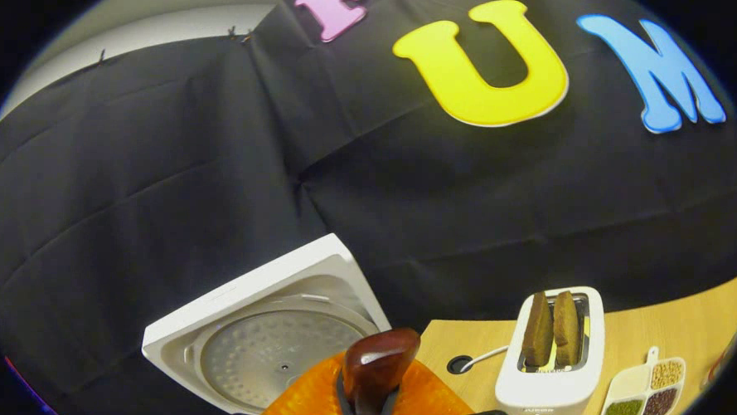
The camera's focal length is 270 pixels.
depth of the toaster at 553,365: 7.6 inches
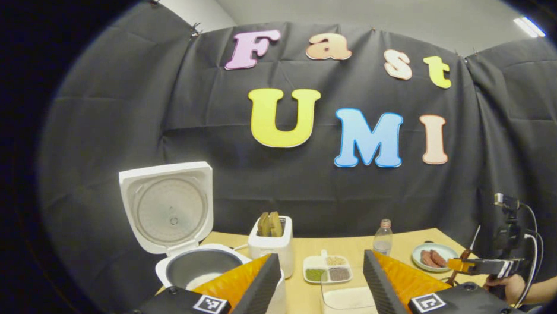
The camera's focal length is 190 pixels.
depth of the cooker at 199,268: 18.5 inches
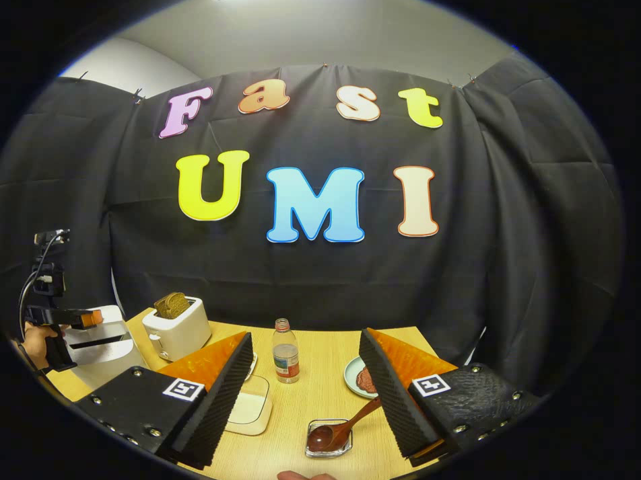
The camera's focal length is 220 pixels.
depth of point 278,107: 29.5 inches
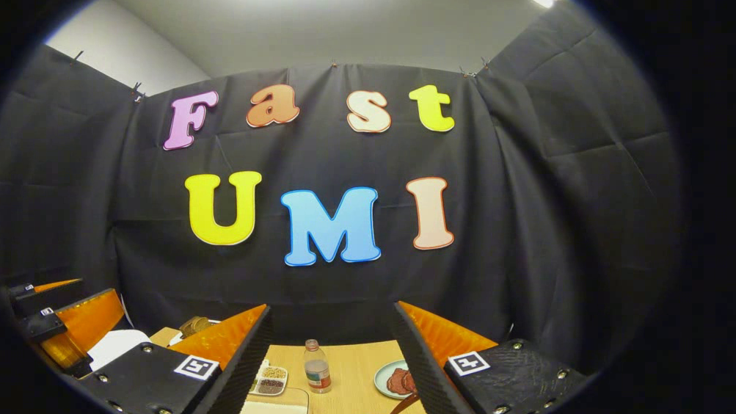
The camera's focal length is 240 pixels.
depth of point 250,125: 33.6 inches
